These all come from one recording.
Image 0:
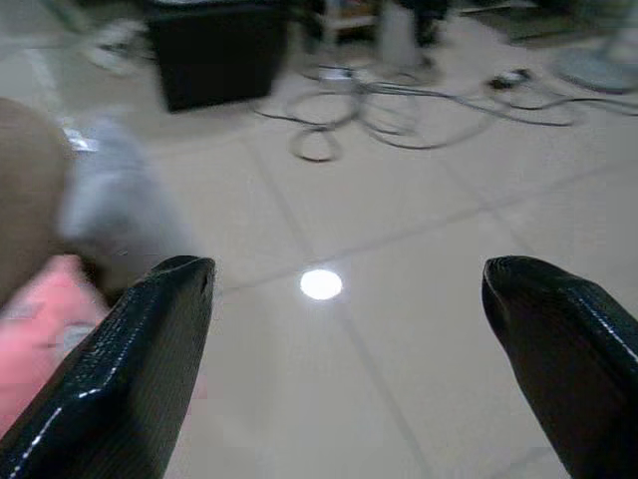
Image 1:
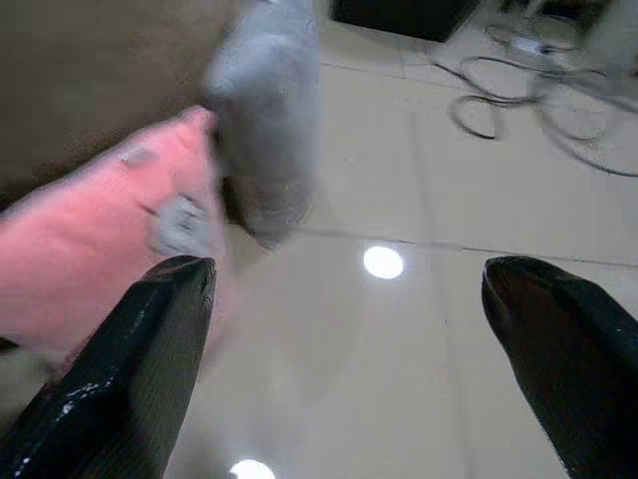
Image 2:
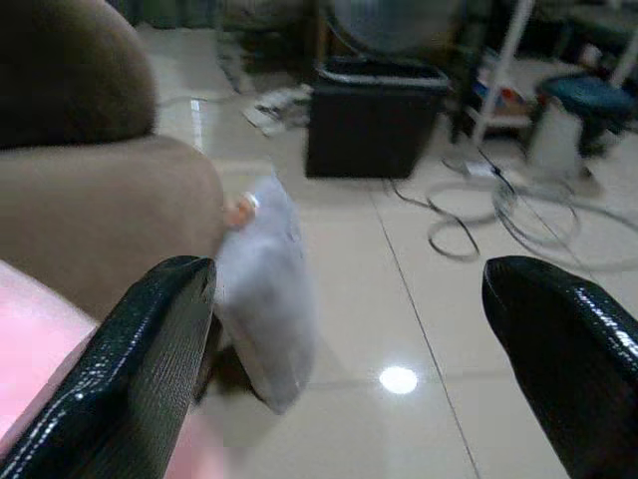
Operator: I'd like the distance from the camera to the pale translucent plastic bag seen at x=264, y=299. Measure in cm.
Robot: 55.7 centimeters
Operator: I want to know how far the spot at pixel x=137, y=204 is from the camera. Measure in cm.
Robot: 57.7 centimeters
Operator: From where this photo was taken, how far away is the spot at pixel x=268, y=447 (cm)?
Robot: 71.8 centimeters
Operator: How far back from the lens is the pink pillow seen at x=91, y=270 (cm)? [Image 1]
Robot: 34.9 centimeters
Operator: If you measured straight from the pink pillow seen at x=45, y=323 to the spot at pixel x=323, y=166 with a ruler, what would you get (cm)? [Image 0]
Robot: 90.1 centimeters
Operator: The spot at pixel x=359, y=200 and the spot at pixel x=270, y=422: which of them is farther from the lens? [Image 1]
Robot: the spot at pixel x=359, y=200
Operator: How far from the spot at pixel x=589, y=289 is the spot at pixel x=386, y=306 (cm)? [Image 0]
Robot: 88.7 centimeters
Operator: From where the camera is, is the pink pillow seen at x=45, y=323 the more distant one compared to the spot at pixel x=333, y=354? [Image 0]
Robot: no
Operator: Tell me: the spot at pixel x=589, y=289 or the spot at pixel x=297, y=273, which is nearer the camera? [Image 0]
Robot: the spot at pixel x=589, y=289
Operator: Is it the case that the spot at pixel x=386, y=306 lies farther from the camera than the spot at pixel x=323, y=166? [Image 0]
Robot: no
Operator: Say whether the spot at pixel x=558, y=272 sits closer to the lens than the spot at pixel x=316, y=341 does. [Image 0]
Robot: yes
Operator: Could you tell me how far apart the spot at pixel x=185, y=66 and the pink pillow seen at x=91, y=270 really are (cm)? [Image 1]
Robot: 26.5 centimeters
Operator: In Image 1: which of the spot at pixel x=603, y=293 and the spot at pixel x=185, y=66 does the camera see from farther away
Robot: the spot at pixel x=185, y=66
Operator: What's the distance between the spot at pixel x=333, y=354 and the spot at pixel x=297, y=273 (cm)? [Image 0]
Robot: 21.7 centimeters
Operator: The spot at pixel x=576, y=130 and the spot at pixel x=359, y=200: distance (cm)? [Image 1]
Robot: 74.3 centimeters
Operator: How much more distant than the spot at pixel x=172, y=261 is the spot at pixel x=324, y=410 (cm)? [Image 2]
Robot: 68.3 centimeters
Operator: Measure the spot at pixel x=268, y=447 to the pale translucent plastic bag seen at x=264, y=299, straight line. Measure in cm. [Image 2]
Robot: 32.9 centimeters
